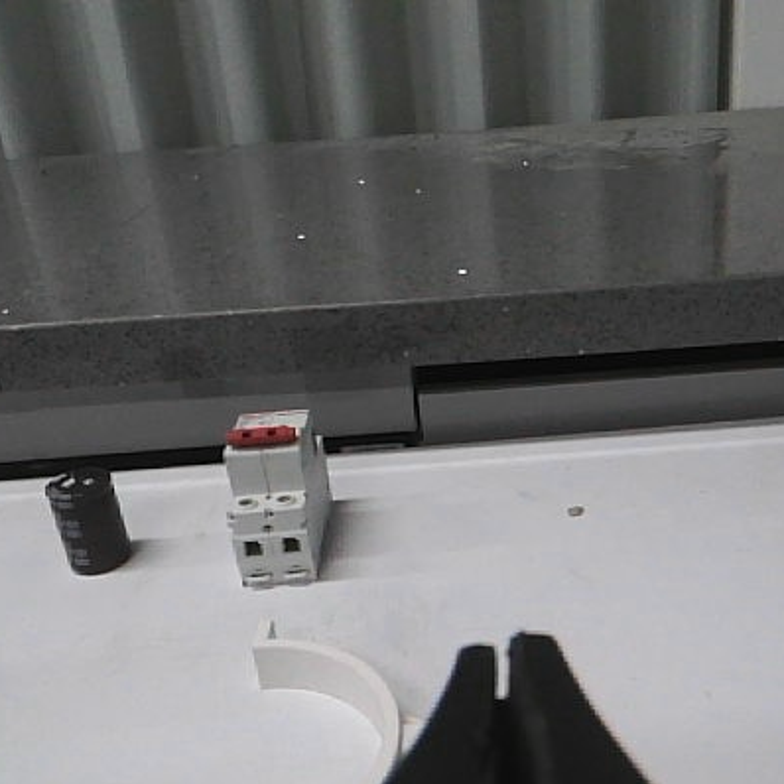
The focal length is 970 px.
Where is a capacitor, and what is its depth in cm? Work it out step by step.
Location: (83, 497)
Opposite edges: (72, 470), (106, 571)
Size in pixels = sqrt((106 - 72)^2 + (571 - 470)^2) = 107 px
Actual size: about 5.3 cm
Distance from the camera = focal length * actual size / size in pixels = 970 * 5.3 / 107 = 48.0 cm
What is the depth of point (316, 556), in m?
0.473
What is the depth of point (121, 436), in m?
0.581
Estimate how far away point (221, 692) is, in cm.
40.4
